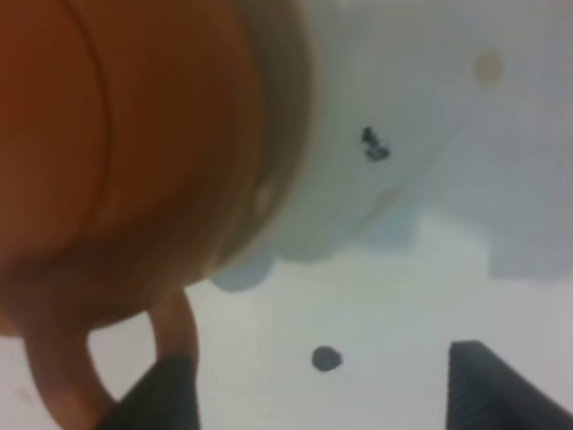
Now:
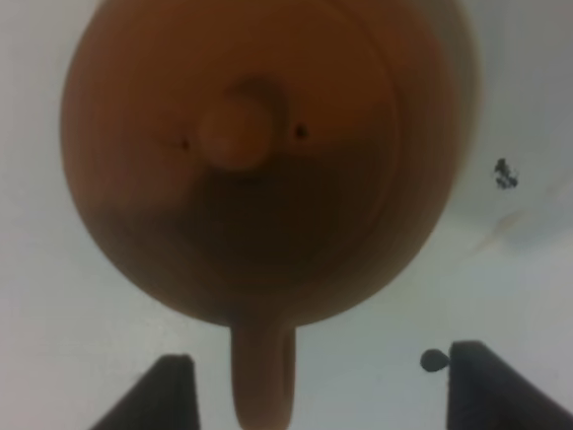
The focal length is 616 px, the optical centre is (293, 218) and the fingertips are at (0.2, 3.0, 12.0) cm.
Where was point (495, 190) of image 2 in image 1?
[365, 163]
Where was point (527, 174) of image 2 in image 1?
[398, 143]
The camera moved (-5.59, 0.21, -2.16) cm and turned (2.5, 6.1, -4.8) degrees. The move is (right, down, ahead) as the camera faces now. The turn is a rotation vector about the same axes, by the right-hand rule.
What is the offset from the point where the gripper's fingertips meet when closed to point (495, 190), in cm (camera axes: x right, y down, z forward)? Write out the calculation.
Same point in image 1: (365, 163)
Lens distortion: small
Without the rotation = (365, 163) rotated by (-2.5, -6.1, 4.8) degrees = (302, 194)
Parallax in x = 302 - 495 = -193 px
Pixels from centre = 302 - 293 = 9 px
Depth = (focal length × move right - pixels from centre × move ahead) / parallax = (616 × (-5.59) - 9 × (-2.16)) / (-193) = (-3443.44 - (-19.44)) / (-193) = -3424 / (-193) = 17.7 cm
Right of the camera = (x - centre x) × depth / focal length = (495 - 293) × 17.7 / 616 = 5.8 cm
Down from the camera = (y - centre y) × depth / focal length = (190 - 218) × 17.7 / 616 = -0.8 cm
From the fingertips = (right, down, depth) - fingertips = (5.8, -0.8, 17.7) - (0.2, 3.0, 12.0) = (5.6, -3.8, 5.7) cm
Between the fingers? no
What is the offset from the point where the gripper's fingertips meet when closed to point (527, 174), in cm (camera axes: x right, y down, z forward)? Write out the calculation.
Same point in image 1: (398, 143)
Lens distortion: small
Without the rotation = (398, 143) rotated by (-2.5, -6.1, 4.8) degrees = (336, 177)
Parallax in x = 336 - 527 = -191 px
Pixels from centre = 336 - 293 = 43 px
Depth = (focal length × move right - pixels from centre × move ahead) / parallax = (616 × (-5.59) - 43 × (-2.16)) / (-191) = (-3443.44 - (-92.88)) / (-191) = -3350.56 / (-191) = 17.5 cm
Right of the camera = (x - centre x) × depth / focal length = (527 - 293) × 17.5 / 616 = 6.6 cm
Down from the camera = (y - centre y) × depth / focal length = (174 - 218) × 17.5 / 616 = -1.2 cm
From the fingertips = (right, down, depth) - fingertips = (6.6, -1.2, 17.5) - (0.2, 3.0, 12.0) = (6.4, -4.2, 5.5) cm
Between the fingers? no
